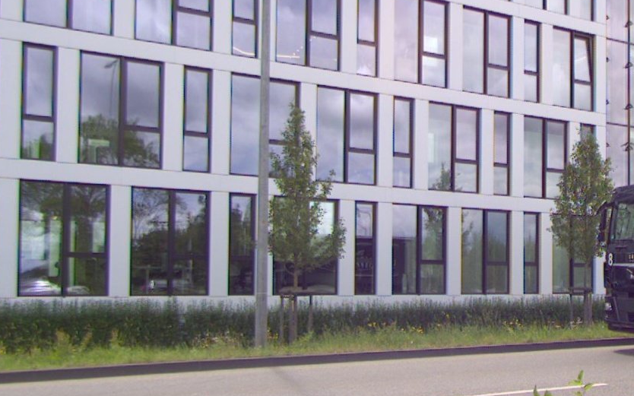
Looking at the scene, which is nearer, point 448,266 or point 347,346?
point 347,346

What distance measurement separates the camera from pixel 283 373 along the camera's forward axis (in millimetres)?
9847

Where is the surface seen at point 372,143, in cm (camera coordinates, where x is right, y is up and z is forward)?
(192, 176, 2537)

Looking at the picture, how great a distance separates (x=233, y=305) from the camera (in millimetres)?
22632

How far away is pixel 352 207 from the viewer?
81.8 ft

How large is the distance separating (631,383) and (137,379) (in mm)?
6097

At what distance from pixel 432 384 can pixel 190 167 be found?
15.5 m

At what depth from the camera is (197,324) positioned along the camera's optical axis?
72.9ft

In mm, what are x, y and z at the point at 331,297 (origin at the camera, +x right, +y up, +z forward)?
(488, -3077, 24250)

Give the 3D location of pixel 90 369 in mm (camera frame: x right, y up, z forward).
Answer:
(-2885, -2170, 10418)

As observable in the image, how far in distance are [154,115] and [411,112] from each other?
26.9ft

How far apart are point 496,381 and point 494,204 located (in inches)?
739

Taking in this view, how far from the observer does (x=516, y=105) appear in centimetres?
2737

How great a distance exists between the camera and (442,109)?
28.3 metres

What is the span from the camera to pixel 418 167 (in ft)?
84.6

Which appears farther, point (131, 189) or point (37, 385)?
point (131, 189)

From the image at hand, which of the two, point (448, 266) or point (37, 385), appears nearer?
point (37, 385)

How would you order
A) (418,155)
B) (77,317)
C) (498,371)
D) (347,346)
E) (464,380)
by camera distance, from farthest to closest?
(418,155), (77,317), (347,346), (498,371), (464,380)

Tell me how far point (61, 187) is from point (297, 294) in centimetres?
708

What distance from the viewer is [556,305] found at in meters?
26.0

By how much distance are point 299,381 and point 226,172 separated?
48.7ft

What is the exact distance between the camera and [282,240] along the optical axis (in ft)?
63.0

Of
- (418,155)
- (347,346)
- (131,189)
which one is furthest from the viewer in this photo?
(418,155)
